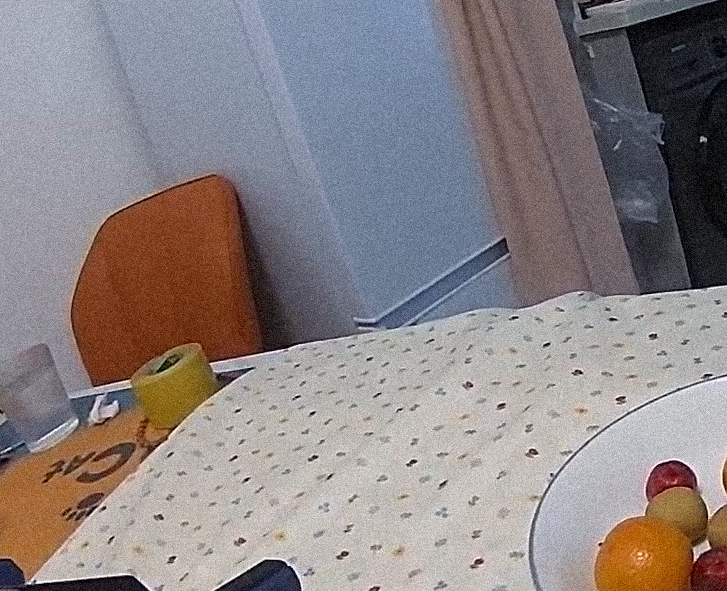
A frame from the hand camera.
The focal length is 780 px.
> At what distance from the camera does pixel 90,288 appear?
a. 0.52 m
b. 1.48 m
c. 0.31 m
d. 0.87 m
b
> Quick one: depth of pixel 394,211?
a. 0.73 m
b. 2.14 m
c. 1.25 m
c
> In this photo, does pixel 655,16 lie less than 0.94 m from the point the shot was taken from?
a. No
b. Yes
a
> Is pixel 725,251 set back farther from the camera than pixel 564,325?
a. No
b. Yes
b
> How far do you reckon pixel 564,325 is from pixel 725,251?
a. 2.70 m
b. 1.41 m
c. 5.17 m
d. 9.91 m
b
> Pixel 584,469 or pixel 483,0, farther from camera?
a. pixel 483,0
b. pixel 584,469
a
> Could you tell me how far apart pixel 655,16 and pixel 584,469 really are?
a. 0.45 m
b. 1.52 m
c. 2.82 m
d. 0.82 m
b
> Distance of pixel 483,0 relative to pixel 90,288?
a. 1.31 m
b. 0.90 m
b
